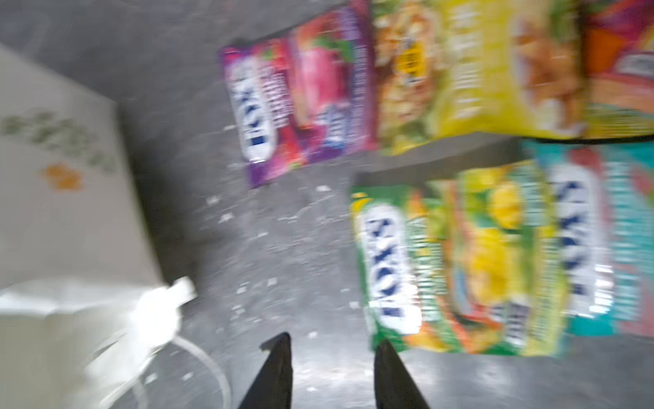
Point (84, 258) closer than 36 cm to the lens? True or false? true
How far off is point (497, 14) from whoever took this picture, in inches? 7.0
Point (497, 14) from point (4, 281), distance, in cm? 33.9
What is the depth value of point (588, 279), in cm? 18.2
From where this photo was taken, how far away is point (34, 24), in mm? 407
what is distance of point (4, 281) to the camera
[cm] 16.5
